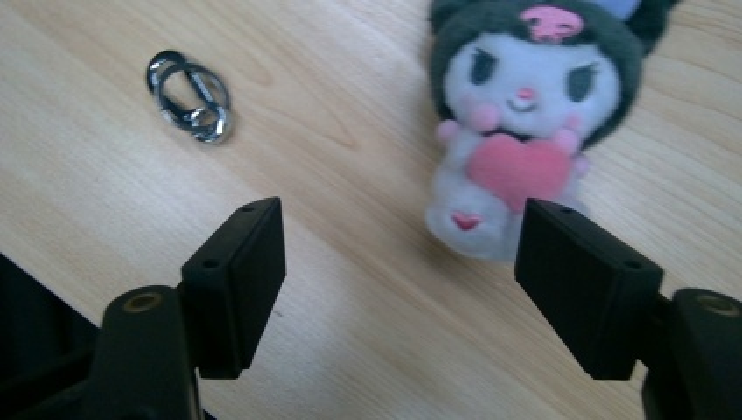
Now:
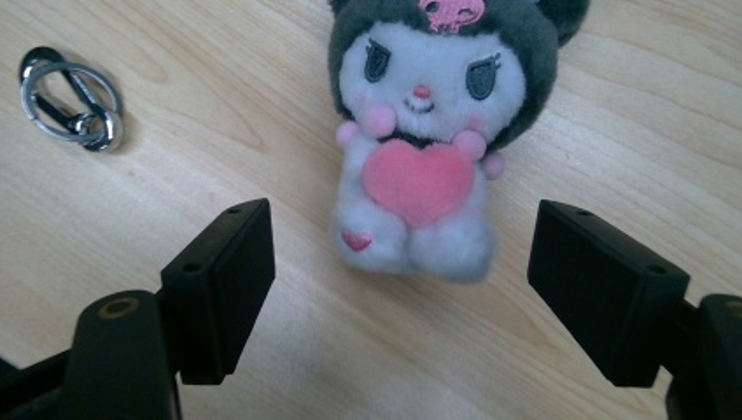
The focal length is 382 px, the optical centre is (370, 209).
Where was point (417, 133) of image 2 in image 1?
[518, 130]
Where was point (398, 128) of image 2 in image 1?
[501, 124]
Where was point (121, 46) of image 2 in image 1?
[233, 52]
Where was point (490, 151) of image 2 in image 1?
[582, 149]
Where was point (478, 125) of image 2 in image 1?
[575, 124]
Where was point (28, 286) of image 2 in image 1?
[131, 263]
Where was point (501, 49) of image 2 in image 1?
[599, 58]
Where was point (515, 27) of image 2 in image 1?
[611, 39]
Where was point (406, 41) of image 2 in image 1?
[512, 49]
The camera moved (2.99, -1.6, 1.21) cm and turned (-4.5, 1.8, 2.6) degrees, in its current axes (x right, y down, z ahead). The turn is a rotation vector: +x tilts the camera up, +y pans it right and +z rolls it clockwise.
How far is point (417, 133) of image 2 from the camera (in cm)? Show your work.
In image 1: (518, 130)
Lens distortion: small
With the camera's turn undone = (518, 130) rotated by (4.5, -1.8, -2.6) degrees = (503, 93)
Shift in x = 503 − 417 = 86 px
Pixels from centre = 503 − 370 = 133 px
Depth = (focal length × move right − pixels from centre × move ahead) / shift = (382 × 2.99 − 133 × 1.21) / 86 = (1142.18 − 160.93) / 86 = 981.25 / 86 = 11.4 cm
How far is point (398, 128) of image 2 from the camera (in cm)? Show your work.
In image 1: (501, 124)
Lens distortion: small
With the camera's turn undone = (501, 124) rotated by (4.5, -1.8, -2.6) degrees = (486, 87)
Shift in x = 486 − 398 = 88 px
Pixels from centre = 486 − 370 = 116 px
Depth = (focal length × move right − pixels from centre × move ahead) / shift = (382 × 2.99 − 116 × 1.21) / 88 = (1142.18 − 140.36) / 88 = 1001.82 / 88 = 11.4 cm
